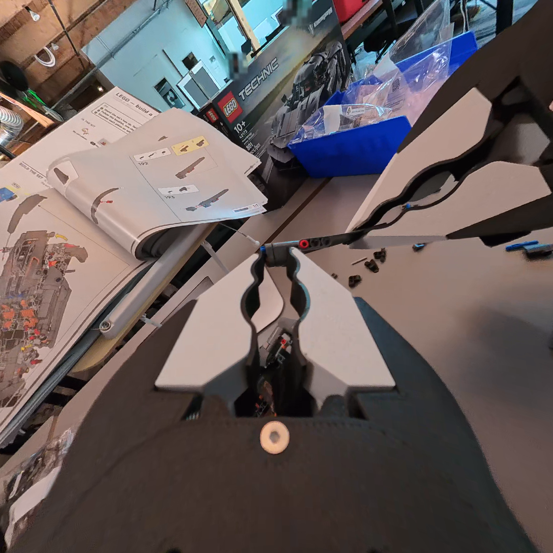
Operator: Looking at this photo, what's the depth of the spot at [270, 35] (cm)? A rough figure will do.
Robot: around 386 cm
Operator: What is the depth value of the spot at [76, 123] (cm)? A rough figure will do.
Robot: around 38 cm
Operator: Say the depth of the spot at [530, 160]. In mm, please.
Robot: around 118 mm
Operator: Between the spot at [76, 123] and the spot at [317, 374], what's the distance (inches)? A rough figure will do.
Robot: around 21 in
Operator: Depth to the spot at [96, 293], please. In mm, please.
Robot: around 275 mm
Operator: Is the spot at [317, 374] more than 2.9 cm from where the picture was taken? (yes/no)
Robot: yes
